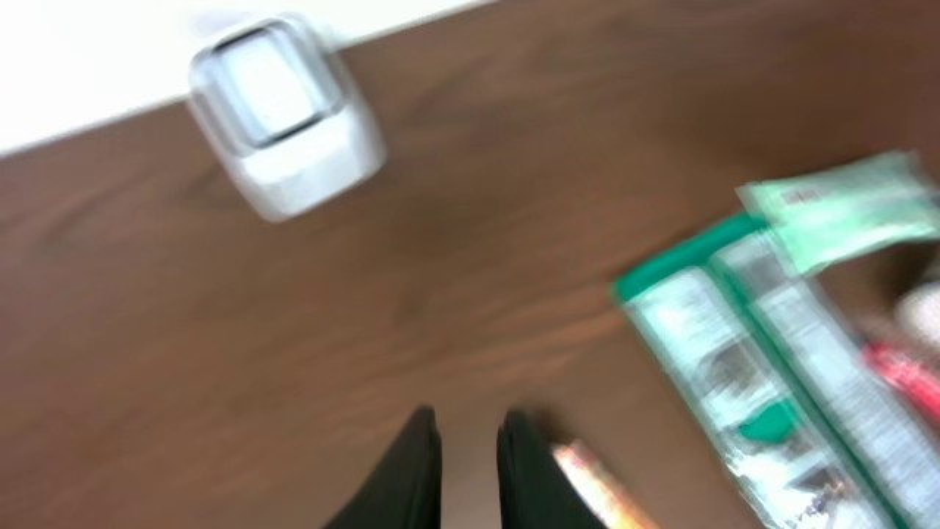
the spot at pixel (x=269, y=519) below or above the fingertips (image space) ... below
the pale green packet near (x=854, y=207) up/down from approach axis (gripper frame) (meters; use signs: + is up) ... -0.051
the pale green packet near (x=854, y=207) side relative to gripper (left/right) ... right
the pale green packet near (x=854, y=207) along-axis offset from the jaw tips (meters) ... 0.284
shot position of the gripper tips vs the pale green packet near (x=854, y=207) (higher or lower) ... lower
